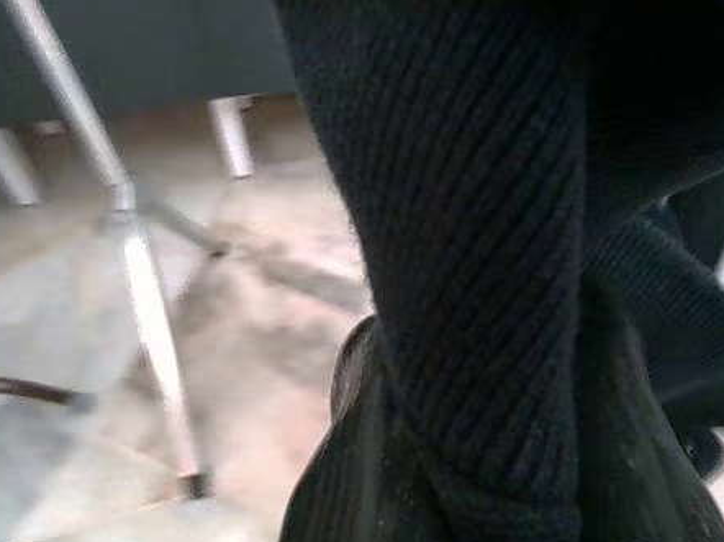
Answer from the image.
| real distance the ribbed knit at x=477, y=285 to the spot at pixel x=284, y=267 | 106.7 cm. |
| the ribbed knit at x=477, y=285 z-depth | 5.5 cm. |
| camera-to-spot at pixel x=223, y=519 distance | 82.6 cm. |
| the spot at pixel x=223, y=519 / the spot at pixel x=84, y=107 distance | 49.6 cm. |
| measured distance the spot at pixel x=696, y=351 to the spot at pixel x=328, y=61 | 7.5 cm. |
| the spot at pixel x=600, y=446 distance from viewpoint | 6.0 cm. |
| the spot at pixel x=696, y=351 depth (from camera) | 10.1 cm. |
